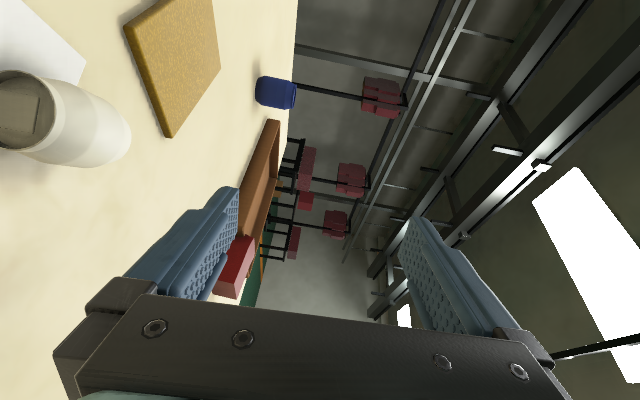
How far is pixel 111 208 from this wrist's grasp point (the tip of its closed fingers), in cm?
15.2

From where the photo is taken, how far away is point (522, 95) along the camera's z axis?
4569 mm

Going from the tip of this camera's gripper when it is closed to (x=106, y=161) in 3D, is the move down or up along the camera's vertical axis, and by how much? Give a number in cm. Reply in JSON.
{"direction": "up", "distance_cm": 3.2}

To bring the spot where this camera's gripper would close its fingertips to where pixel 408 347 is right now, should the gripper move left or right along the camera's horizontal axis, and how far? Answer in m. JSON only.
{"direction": "right", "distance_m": 0.018}

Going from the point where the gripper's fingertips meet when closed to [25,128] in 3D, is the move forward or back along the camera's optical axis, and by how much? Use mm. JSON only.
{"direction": "back", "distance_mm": 52}

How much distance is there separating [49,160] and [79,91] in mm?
31

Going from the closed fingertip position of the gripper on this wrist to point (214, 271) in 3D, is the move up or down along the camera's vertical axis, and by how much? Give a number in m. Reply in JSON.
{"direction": "down", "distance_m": 0.018}

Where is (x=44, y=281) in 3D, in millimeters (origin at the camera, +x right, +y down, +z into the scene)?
(-151, 45, 148)

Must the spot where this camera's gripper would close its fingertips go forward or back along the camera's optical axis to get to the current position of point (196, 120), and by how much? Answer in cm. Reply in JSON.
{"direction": "forward", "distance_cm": 14.1}

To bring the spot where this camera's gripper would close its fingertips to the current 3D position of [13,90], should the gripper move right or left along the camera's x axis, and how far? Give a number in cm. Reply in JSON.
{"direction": "left", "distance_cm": 11.7}

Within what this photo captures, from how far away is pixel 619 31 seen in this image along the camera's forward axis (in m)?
3.20

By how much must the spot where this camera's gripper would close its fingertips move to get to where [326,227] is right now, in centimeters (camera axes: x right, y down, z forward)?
(17.3, 72.3, 705.7)

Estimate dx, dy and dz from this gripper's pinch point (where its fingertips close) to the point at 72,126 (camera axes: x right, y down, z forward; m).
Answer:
(-0.100, -0.042, -0.046)

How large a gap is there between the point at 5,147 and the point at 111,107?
42mm

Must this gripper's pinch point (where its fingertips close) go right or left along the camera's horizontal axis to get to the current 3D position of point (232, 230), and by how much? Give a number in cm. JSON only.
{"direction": "left", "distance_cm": 4.7}

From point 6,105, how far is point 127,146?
44mm

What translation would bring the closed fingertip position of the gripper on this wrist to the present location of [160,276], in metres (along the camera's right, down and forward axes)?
(-0.048, 0.009, -0.074)

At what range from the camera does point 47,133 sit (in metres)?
0.10

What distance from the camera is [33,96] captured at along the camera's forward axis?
0.331ft

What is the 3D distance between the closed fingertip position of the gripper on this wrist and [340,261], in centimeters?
981.5
